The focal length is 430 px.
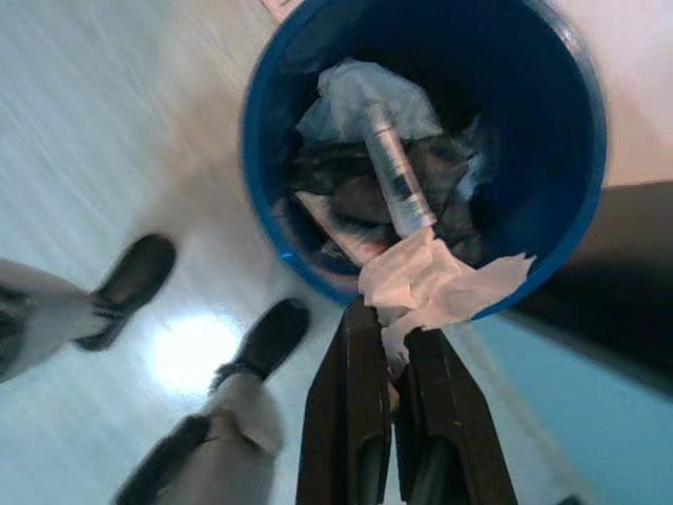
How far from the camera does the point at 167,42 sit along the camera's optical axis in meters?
0.580

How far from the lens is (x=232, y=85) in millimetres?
589

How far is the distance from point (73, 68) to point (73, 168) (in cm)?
13.6

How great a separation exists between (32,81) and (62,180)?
13.8 centimetres

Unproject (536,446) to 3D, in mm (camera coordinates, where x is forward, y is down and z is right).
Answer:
(645, 309, 303)

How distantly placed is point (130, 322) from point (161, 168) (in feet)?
0.740

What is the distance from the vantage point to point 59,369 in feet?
1.974

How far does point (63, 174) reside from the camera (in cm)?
58.4

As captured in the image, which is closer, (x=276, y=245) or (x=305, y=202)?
(x=276, y=245)

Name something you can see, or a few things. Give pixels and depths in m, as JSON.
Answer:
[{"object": "crumpled white tissue", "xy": [431, 285], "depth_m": 0.087}]

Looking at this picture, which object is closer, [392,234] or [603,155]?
[603,155]

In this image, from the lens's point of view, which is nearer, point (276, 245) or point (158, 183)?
point (276, 245)

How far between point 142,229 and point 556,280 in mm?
528

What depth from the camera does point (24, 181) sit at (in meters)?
0.581

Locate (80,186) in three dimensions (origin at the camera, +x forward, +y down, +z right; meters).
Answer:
(0.587, -0.083, -0.365)

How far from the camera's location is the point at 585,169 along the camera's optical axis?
34.4cm

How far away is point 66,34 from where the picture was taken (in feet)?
1.872

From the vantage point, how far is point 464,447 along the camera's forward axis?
65 mm
